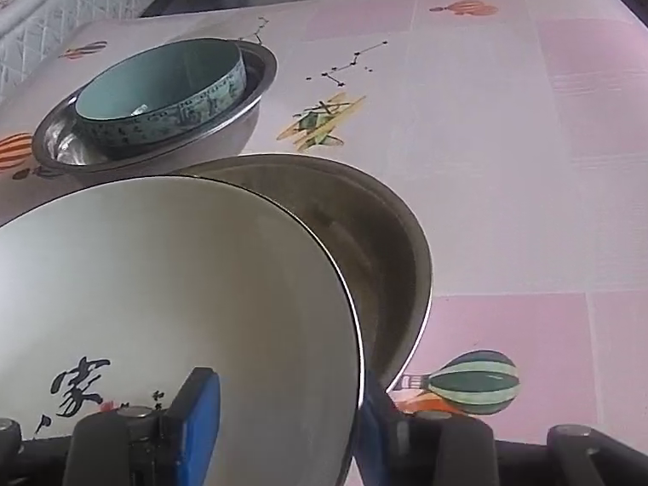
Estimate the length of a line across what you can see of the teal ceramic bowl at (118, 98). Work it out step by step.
True span ≈ 11.5 cm
Edges: (77, 129), (242, 58)
Apparent span = √((242 − 77)² + (129 − 58)²) = 180 px
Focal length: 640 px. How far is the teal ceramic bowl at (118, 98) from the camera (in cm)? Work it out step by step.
Depth = focal length × true span / apparent span = 640 × 11.5 / 180 = 40.9 cm
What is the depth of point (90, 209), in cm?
20.2
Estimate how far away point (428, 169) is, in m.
0.352
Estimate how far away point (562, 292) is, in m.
0.260
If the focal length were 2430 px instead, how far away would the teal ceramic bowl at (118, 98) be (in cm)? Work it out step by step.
Depth = focal length × true span / apparent span = 2430 × 11.5 / 180 = 155.2 cm
